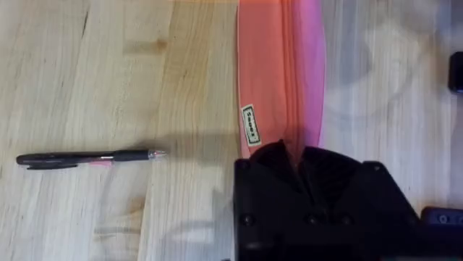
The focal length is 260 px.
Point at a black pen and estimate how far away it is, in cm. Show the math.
Pixel: (53, 160)
Edges: (17, 162), (158, 157)
Apparent span = √((158 - 17)² + (162 - 157)²) = 141 px
Actual span ≈ 13.6 cm
Distance = focal length · actual span / apparent span = 260 · 13.6 / 141 = 25.1 cm
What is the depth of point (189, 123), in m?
0.279
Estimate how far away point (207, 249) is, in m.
0.263
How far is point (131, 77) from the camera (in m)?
0.282
